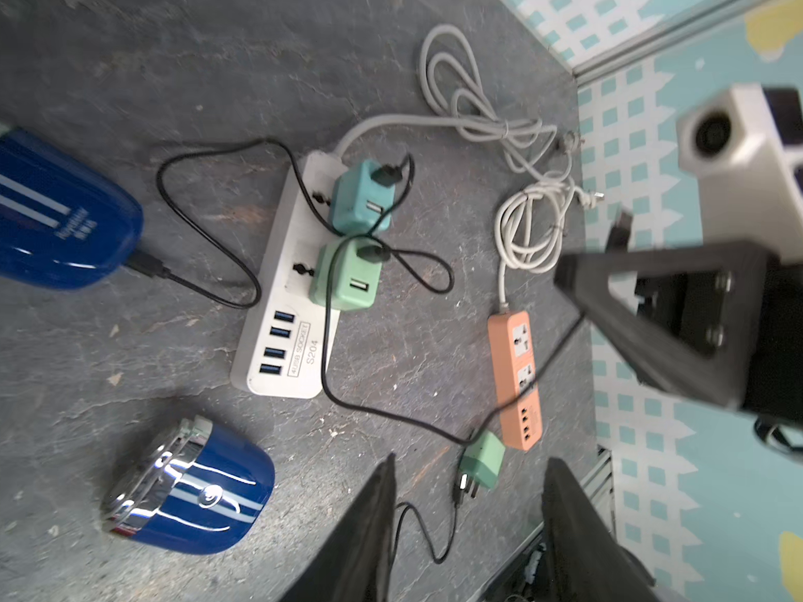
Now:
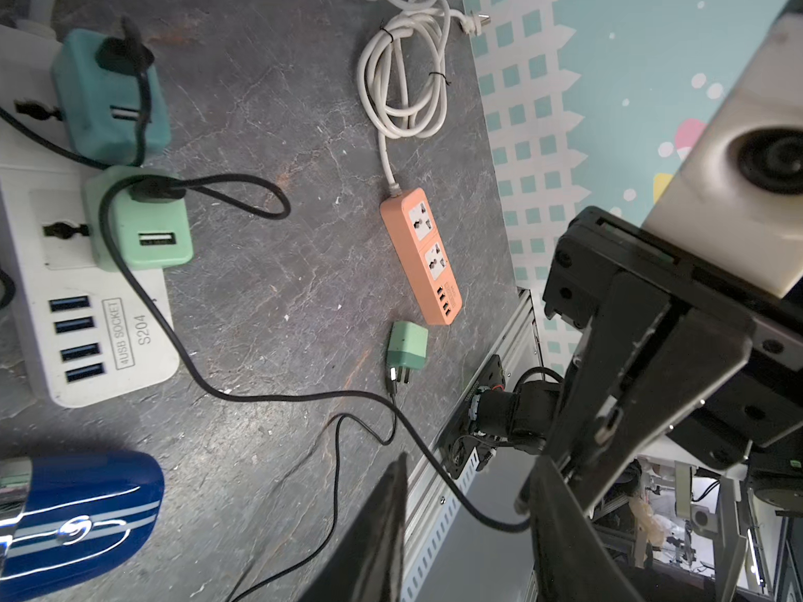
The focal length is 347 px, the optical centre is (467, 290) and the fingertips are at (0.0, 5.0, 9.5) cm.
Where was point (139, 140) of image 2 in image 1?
[377, 221]
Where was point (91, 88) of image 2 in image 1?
[362, 188]
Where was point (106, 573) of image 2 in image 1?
[198, 556]
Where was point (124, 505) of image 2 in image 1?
[244, 493]
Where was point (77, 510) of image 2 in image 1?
[219, 479]
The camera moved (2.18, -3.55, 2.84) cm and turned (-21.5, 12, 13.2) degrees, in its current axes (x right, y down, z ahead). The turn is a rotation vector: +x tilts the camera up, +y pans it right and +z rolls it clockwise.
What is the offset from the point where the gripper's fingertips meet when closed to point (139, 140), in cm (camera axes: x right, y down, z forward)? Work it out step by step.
Same point in image 1: (377, 221)
Lens distortion: small
Without the rotation = (377, 221) rotated by (21.5, -12, -13.2) degrees = (236, 93)
Disparity in x = 236 - 139 = 97 px
Pixels from centre = 236 - 467 = -231 px
Depth = (focal length * move right - pixels from centre * move ahead) / disparity = (347 * 2.18 - (-231) * 2.84) / 97 = (756.46 - (-656.04)) / 97 = 1412.5 / 97 = 14.6 cm
Right of the camera ~ -13.9 cm
Down from the camera ~ -5.9 cm
Offset = (right, down, depth) - fingertips = (-13.9, -5.9, 14.6) - (0.0, 5.0, 9.5) = (-13.9, -10.9, 5.1) cm
Would closing now pinch that exact spot? no
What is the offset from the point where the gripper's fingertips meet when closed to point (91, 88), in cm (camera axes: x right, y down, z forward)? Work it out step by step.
Same point in image 1: (362, 188)
Lens distortion: small
Without the rotation = (362, 188) rotated by (21.5, -12, -13.2) degrees = (196, 47)
Disparity in x = 196 - 91 = 105 px
Pixels from centre = 196 - 467 = -271 px
Depth = (focal length * move right - pixels from centre * move ahead) / disparity = (347 * 2.18 - (-271) * 2.84) / 105 = (756.46 - (-769.64)) / 105 = 1526.1 / 105 = 14.5 cm
Right of the camera ~ -15.8 cm
Down from the camera ~ -7.9 cm
Offset = (right, down, depth) - fingertips = (-15.8, -7.9, 14.5) - (0.0, 5.0, 9.5) = (-15.8, -12.9, 5.0) cm
Would closing now pinch that exact spot? no
